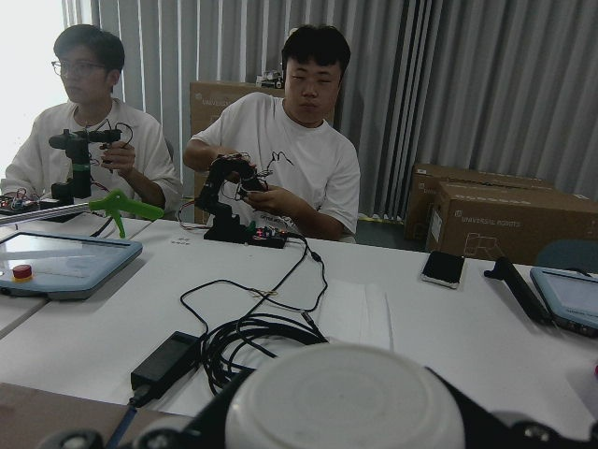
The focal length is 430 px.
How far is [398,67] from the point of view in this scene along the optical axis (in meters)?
2.951

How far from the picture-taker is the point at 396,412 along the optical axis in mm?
105

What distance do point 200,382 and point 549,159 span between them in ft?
10.414

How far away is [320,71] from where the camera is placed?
4.088 ft

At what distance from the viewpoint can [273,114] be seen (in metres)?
1.427

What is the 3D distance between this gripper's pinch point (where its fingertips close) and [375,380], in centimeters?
4.8

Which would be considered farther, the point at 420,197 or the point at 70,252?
the point at 420,197

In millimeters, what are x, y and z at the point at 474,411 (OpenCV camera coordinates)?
(44, 47, 110)

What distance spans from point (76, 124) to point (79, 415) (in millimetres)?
1278

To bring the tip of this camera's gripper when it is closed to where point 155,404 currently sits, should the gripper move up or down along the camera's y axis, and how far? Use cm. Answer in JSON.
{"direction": "down", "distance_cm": 17.4}

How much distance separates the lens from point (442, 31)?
2.841 m

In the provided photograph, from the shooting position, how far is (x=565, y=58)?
2804 mm

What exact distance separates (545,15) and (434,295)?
8.694ft

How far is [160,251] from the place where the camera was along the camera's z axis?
980 mm

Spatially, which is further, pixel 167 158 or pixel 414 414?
pixel 167 158

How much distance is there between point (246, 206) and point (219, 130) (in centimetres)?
29.5

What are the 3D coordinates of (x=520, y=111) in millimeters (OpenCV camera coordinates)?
(1516, -777, 2990)

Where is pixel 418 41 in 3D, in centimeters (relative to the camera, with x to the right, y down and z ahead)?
(77.0, -120.2, 285.6)

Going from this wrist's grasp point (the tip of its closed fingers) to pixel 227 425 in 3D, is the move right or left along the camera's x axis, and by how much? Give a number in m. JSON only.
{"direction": "left", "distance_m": 0.030}

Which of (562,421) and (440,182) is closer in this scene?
(562,421)

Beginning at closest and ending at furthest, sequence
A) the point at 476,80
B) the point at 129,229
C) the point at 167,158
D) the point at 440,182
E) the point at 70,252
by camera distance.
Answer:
the point at 70,252 < the point at 129,229 < the point at 167,158 < the point at 440,182 < the point at 476,80

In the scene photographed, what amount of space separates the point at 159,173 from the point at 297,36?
65.6cm

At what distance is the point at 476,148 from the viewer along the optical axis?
3119 millimetres

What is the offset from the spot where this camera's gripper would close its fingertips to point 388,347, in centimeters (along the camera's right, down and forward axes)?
(13.1, 14.3, 55.0)

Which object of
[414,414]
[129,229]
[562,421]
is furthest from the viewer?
[129,229]

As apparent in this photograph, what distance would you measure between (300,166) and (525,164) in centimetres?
235.7

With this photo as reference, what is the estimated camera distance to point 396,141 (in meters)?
3.123
